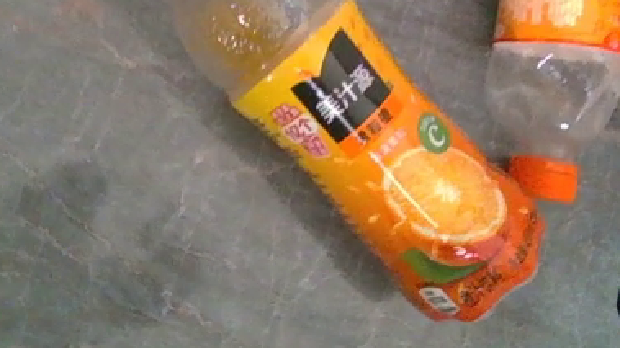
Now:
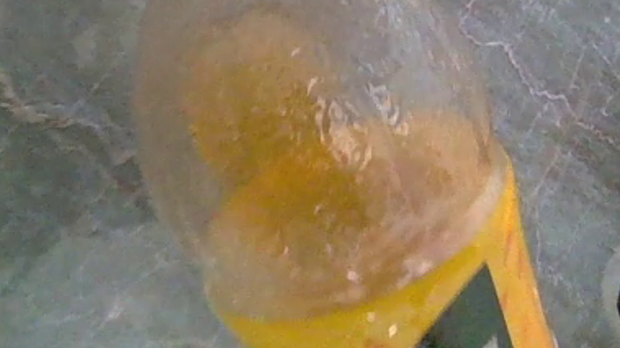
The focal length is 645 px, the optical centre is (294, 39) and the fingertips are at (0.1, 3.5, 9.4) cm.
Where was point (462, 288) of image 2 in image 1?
[333, 39]
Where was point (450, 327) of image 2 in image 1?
[335, 57]
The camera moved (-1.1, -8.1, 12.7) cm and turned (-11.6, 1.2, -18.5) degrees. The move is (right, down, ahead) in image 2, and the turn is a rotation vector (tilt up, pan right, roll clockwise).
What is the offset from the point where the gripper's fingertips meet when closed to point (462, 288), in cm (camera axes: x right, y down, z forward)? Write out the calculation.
In image 1: (333, 39)
Lens distortion: small
With the camera's turn undone = (333, 39) rotated by (11.6, -1.2, 18.5) degrees = (339, -80)
Shift in y = -80 - 288 = -368 px
Pixels from centre = -80 - 39 = -119 px
Depth = (focal length × move down - pixels from centre × move ahead) / shift = (645 × (-8.1) - (-119) × 12.7) / (-368) = (-5224.5 - (-1511.3)) / (-368) = -3713.2 / (-368) = 10.1 cm
Right of the camera = (x - centre x) × depth / focal length = (462 - 294) × 10.1 / 645 = 2.6 cm
Down from the camera = (y - centre y) × depth / focal length = (288 - 39) × 10.1 / 645 = 3.9 cm
Offset = (right, down, depth) - fingertips = (2.6, 3.9, 10.1) - (0.1, 3.5, 9.4) = (2.5, 0.4, 0.7) cm
Between the fingers? maybe
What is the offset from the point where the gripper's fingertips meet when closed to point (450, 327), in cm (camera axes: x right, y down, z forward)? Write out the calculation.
In image 1: (335, 57)
Lens distortion: small
With the camera's turn undone = (335, 57) rotated by (11.6, -1.2, 18.5) degrees = (335, -62)
Shift in y = -62 - 327 = -389 px
Pixels from centre = -62 - 39 = -101 px
Depth = (focal length × move down - pixels from centre × move ahead) / shift = (645 × (-8.1) - (-101) × 12.7) / (-389) = (-5224.5 - (-1282.7)) / (-389) = -3941.8 / (-389) = 10.1 cm
Right of the camera = (x - centre x) × depth / focal length = (450 - 294) × 10.1 / 645 = 2.4 cm
Down from the camera = (y - centre y) × depth / focal length = (327 - 39) × 10.1 / 645 = 4.5 cm
Offset = (right, down, depth) - fingertips = (2.4, 4.5, 10.1) - (0.1, 3.5, 9.4) = (2.3, 1.0, 0.7) cm
Between the fingers? maybe
